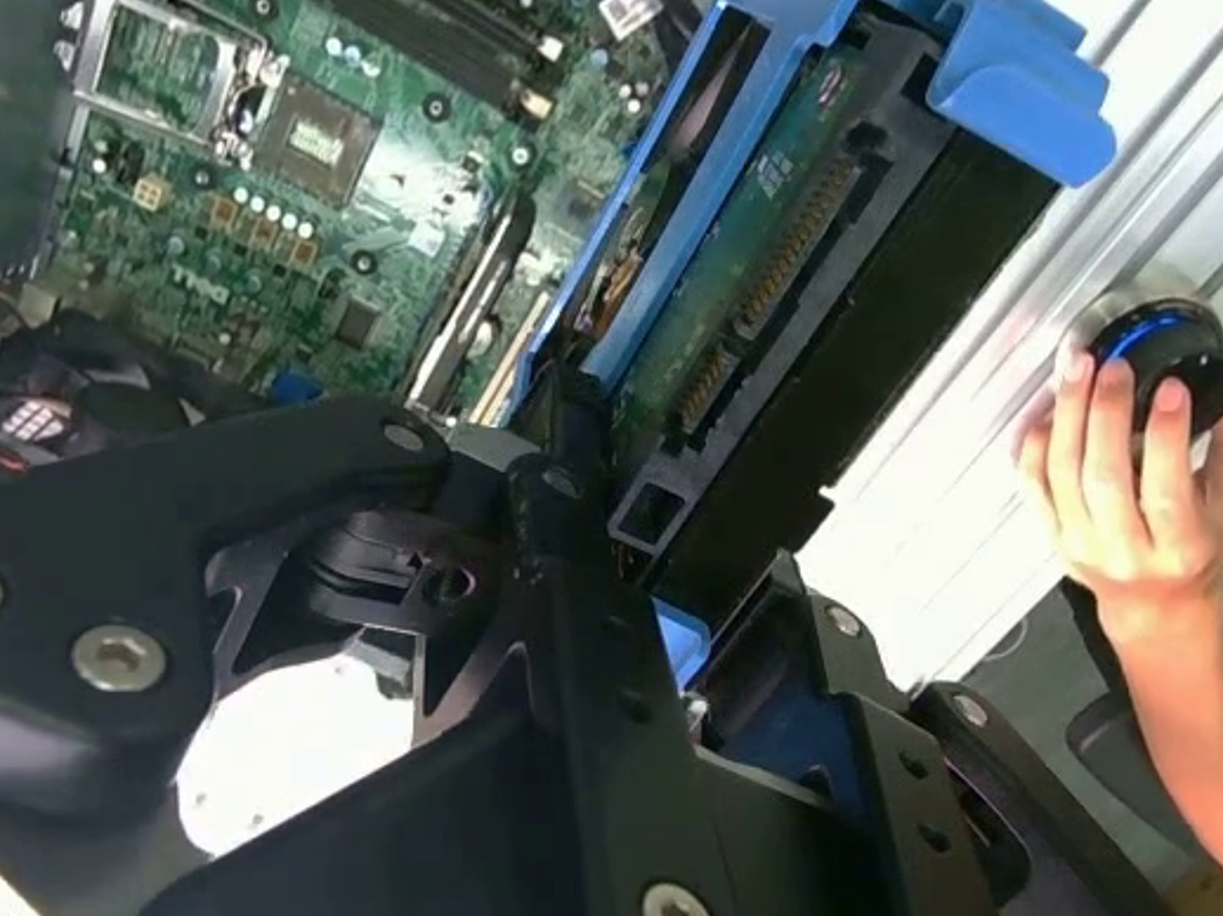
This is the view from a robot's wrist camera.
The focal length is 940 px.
Work out how far the small square chip at (317, 142) is from the camera's viewpoint. Answer in centimeters. Answer: Looks like 38.7 centimetres.
How wide does the small square chip at (317, 142) measure, in centimeters? Answer: Approximately 4.2 centimetres.
